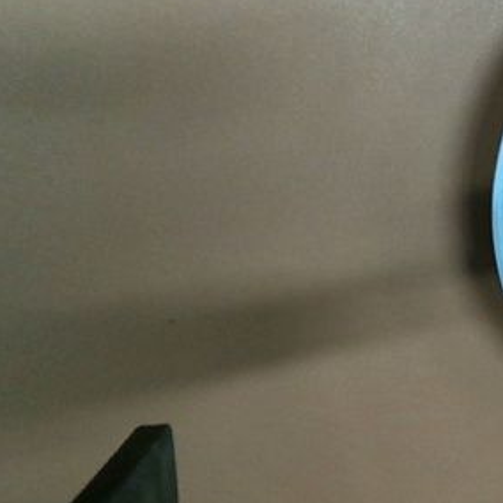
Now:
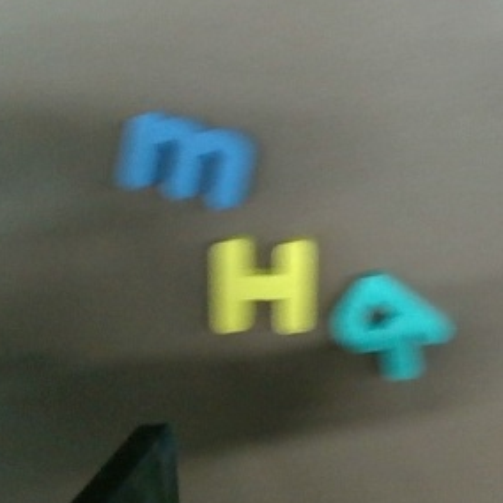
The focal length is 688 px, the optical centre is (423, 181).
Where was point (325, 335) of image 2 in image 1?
out of view
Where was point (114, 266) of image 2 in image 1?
out of view
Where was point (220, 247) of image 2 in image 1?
out of view
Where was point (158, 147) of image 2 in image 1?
out of view
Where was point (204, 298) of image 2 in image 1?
out of view
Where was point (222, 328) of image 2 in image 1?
out of view
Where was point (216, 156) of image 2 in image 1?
out of view
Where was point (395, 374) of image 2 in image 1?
out of view
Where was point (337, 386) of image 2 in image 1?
out of view
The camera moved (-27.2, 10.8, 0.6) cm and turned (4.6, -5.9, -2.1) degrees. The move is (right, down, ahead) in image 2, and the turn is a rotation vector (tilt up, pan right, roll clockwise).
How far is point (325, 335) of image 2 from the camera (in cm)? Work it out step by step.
Match in image 1: out of view, so can't triangulate
Depth by eye ≈ 23.5 cm
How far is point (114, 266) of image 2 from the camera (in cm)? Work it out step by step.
Match in image 1: out of view, so can't triangulate
Depth by eye ≈ 22.4 cm
